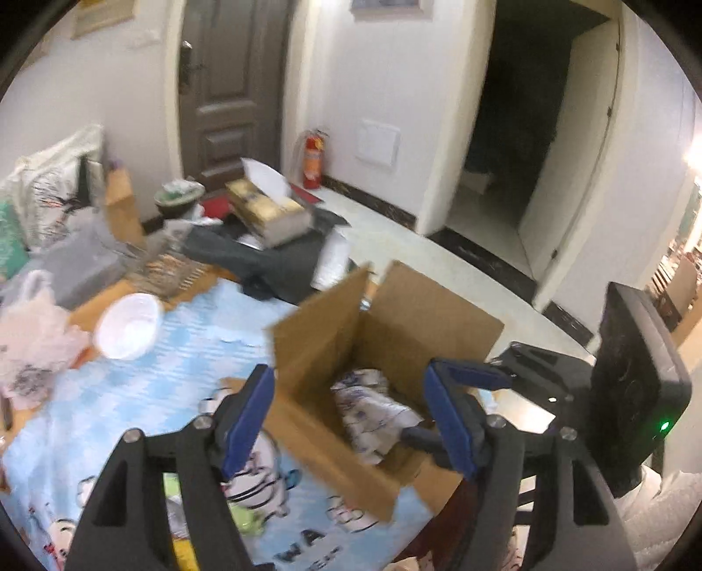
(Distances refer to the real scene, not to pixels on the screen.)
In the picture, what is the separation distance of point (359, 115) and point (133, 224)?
1531 millimetres

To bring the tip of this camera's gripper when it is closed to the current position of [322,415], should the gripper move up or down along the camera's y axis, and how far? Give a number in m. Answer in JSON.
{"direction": "down", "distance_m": 0.117}

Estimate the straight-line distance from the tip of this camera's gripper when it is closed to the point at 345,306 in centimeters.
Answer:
15.3

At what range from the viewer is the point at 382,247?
5.040 ft

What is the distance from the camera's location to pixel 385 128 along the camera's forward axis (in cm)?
145.9

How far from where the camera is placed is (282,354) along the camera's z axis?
9.07 inches

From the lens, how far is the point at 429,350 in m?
0.288

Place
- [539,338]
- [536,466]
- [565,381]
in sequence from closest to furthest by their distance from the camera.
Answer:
[536,466]
[565,381]
[539,338]

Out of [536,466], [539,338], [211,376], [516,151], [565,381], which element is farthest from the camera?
[516,151]

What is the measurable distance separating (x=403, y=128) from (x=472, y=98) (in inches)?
19.08

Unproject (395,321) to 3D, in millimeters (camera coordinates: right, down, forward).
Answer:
(51, 27, 302)

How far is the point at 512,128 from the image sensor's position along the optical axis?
1.783 m

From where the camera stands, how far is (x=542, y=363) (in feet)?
0.564

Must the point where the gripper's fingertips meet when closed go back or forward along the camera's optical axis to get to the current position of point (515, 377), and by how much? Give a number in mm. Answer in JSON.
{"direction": "forward", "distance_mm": 35}

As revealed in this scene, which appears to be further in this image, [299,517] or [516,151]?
[516,151]

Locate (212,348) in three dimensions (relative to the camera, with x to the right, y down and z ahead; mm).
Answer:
(-220, 81, 381)

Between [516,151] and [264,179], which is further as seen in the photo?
[516,151]

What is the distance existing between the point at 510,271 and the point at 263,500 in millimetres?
1749

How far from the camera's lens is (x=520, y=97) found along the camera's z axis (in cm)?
153.2

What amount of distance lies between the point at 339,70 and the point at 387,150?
0.748m

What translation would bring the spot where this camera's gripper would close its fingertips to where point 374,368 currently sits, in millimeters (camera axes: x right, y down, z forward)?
(32, 60, 219)

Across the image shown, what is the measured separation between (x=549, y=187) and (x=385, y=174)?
1.270 metres

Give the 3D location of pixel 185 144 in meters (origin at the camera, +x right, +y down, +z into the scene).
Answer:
(-1.149, -1.065, 1.382)

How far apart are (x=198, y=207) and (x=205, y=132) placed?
82.0 cm

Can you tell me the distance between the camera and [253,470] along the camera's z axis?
26.4 centimetres

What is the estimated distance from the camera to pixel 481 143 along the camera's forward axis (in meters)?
2.100

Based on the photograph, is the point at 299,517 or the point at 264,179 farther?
the point at 264,179
